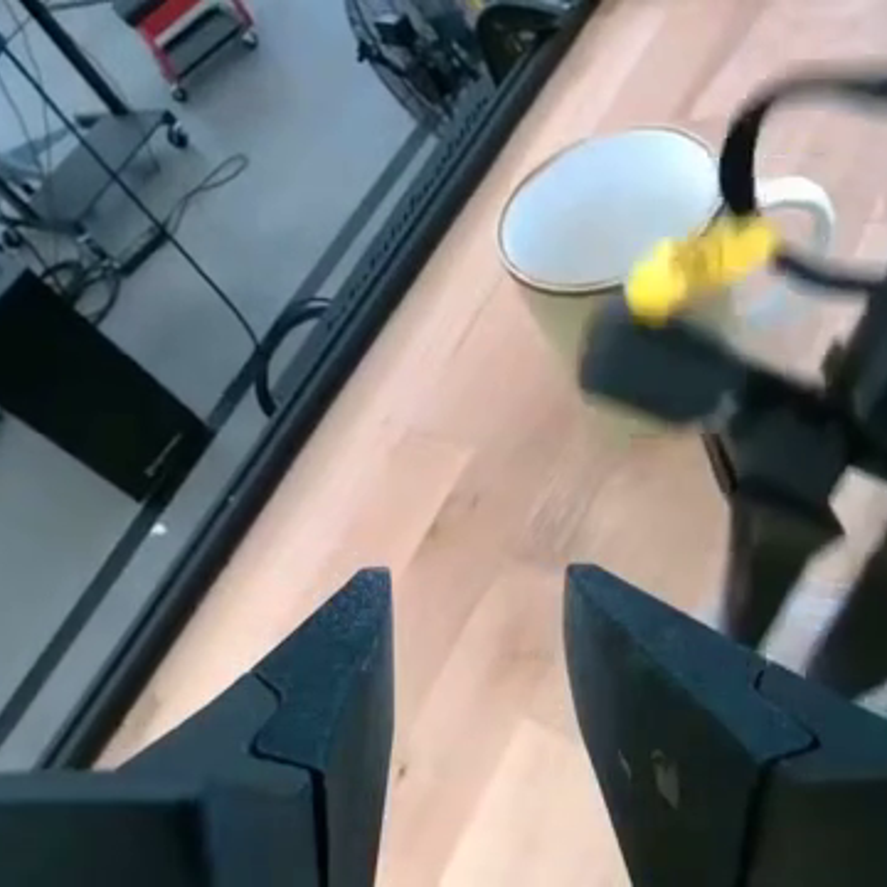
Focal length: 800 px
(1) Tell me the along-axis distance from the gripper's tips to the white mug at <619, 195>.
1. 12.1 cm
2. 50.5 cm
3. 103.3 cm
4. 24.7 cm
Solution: 4.
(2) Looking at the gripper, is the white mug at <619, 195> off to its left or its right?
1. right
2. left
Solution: 1.
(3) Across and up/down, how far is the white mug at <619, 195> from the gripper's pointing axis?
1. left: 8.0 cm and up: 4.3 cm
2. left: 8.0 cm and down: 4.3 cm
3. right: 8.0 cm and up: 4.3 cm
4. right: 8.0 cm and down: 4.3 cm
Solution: 3.
